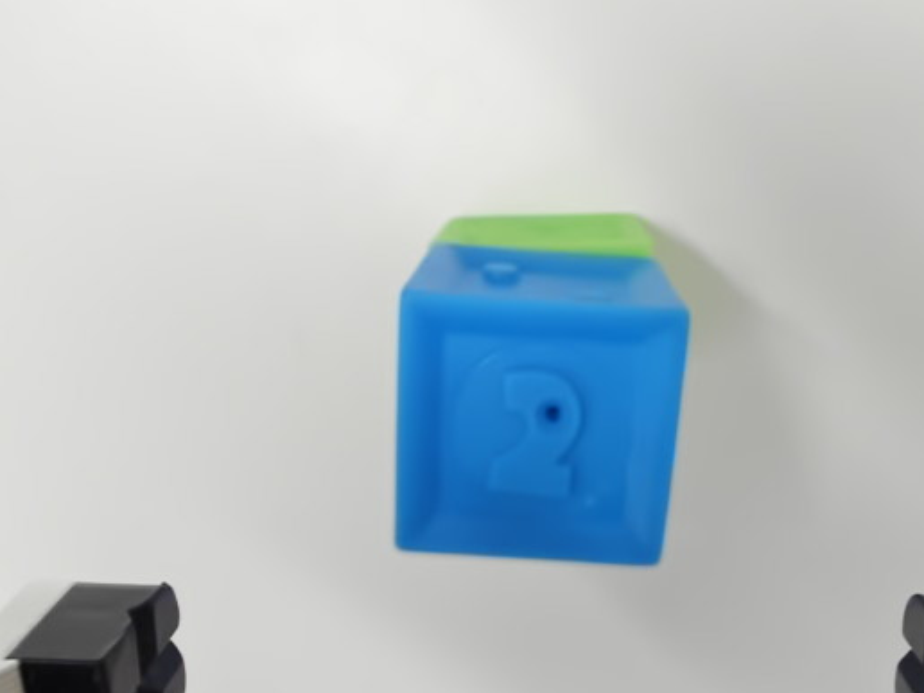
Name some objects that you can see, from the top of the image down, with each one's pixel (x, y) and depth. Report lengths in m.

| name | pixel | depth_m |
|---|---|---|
| green toy block | [591, 234] | 0.236 |
| blue toy block | [539, 394] | 0.173 |

